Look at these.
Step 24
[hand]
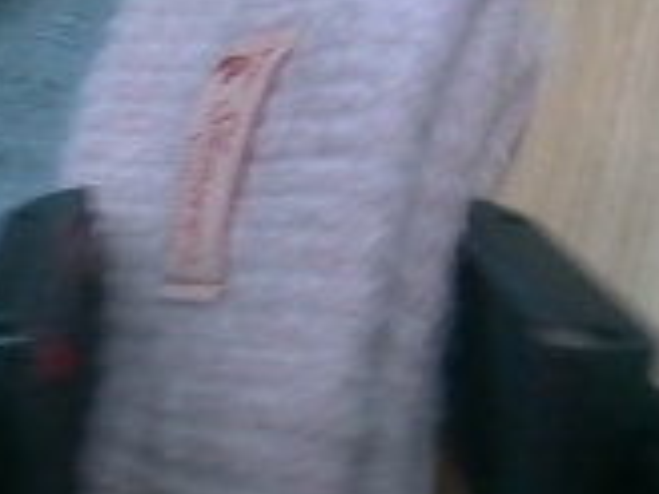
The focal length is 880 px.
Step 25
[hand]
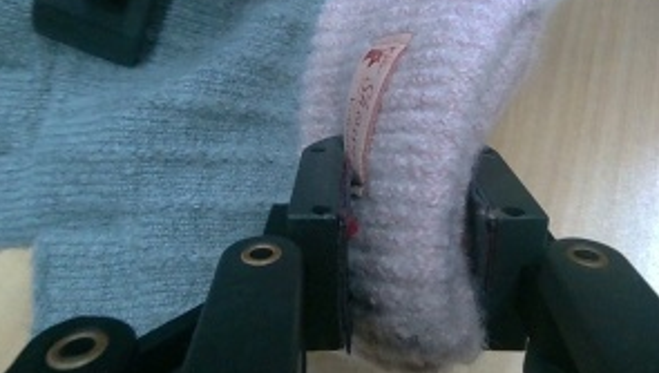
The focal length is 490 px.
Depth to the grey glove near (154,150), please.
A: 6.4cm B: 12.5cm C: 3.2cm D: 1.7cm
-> B
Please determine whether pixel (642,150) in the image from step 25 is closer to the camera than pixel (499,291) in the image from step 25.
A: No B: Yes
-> A
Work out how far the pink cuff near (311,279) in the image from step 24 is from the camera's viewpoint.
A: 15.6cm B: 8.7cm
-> B
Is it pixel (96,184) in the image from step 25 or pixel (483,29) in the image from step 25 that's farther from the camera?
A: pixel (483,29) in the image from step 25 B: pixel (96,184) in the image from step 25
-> B
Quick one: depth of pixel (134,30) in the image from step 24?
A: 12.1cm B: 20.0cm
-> A
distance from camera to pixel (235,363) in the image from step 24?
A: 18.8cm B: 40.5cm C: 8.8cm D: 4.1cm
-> C
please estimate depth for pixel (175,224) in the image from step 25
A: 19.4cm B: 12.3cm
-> B
